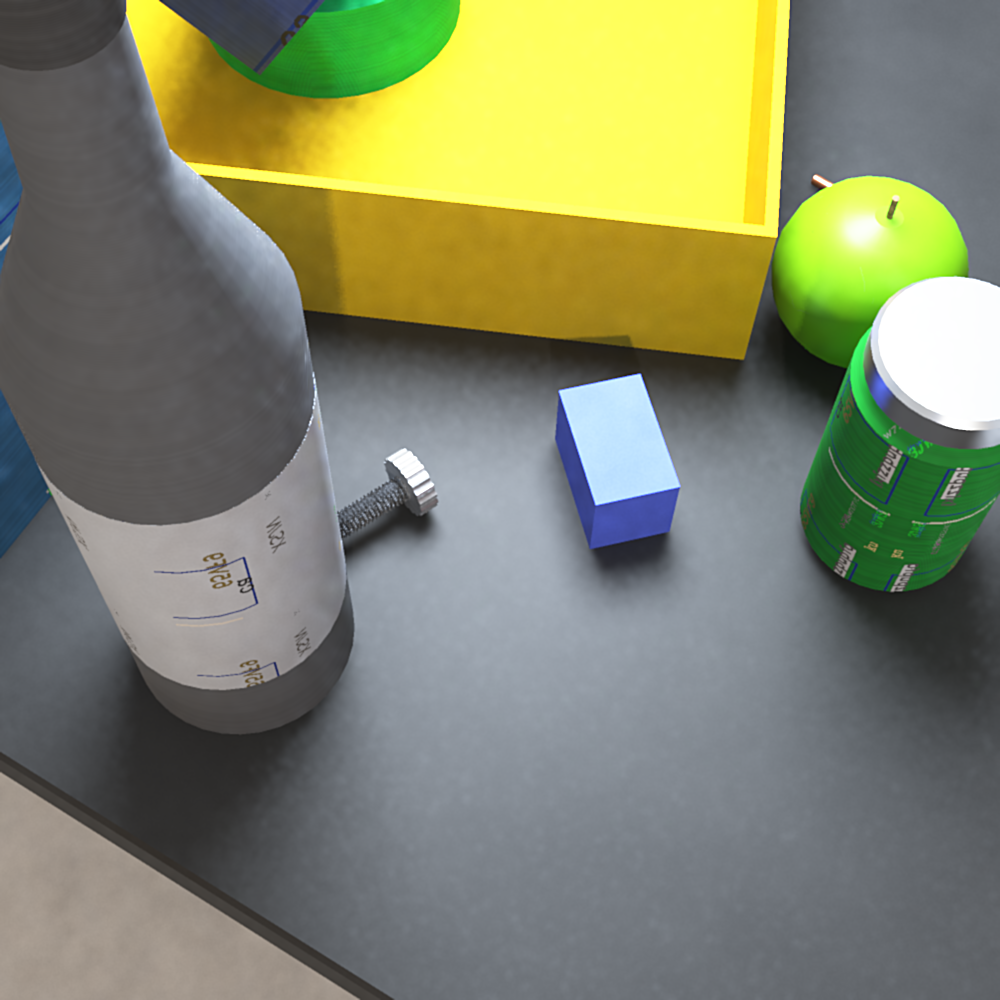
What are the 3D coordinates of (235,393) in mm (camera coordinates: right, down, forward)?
(-62, -25, 358)

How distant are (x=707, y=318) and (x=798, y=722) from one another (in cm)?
15.5

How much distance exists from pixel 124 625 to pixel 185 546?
7.8cm

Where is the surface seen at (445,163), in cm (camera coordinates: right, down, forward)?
(-2.3, -13.9, 63.8)

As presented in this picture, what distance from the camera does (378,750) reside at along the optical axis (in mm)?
517

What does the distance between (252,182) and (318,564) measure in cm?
16.0

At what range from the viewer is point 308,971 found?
3.883 feet

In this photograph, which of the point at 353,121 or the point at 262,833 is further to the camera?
the point at 353,121

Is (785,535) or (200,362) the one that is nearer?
(200,362)

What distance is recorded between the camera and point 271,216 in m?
0.556

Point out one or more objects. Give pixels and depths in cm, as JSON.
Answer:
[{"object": "jar", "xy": [911, 439], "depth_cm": 46.7}]

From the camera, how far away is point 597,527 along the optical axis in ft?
1.777

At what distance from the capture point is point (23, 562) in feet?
1.804

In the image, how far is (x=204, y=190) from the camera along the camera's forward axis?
34.5 centimetres

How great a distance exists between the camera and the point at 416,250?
0.563 metres

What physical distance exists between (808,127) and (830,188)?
0.098 meters

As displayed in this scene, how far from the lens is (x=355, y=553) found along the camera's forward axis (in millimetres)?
553

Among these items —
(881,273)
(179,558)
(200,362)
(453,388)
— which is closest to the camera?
(200,362)
